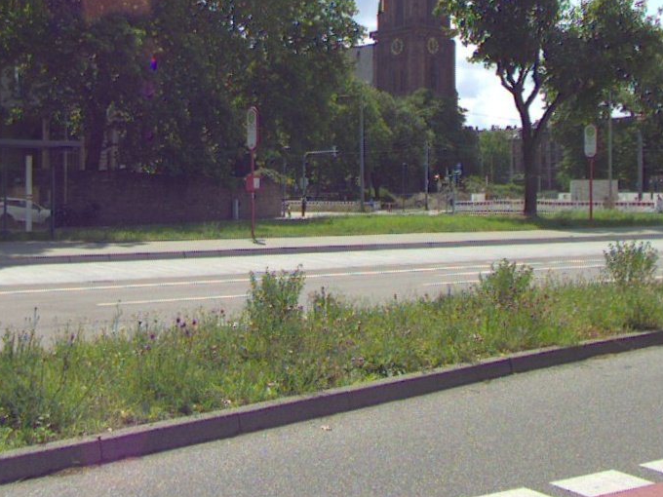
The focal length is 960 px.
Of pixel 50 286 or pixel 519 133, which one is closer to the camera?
pixel 50 286

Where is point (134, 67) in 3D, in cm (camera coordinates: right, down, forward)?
(-679, -601, 3237)

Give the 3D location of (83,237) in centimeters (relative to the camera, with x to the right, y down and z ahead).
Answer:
(-625, -24, 2370)

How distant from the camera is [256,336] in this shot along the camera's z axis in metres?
7.90

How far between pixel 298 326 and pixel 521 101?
36.0 metres

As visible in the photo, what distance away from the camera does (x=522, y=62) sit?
43991mm

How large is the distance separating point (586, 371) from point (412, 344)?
1.41 meters

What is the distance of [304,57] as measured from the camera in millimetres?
52174

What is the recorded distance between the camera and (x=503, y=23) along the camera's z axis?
4104 cm

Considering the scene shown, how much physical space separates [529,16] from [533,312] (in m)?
33.1

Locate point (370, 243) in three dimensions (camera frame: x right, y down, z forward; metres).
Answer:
(0.95, -0.15, 26.35)

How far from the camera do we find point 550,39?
135 feet

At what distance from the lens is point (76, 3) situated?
103 ft

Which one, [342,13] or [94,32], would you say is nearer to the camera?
[94,32]

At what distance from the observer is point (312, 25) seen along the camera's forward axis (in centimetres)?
5313

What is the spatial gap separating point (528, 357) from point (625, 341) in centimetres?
159

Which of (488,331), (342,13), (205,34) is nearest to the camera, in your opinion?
(488,331)

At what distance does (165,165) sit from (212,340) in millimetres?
38788

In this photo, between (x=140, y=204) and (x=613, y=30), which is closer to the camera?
(x=613, y=30)

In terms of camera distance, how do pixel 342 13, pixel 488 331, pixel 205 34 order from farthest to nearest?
pixel 342 13 > pixel 205 34 > pixel 488 331

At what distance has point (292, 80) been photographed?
49224 millimetres

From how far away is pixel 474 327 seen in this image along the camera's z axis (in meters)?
8.74

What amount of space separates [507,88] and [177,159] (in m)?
15.4
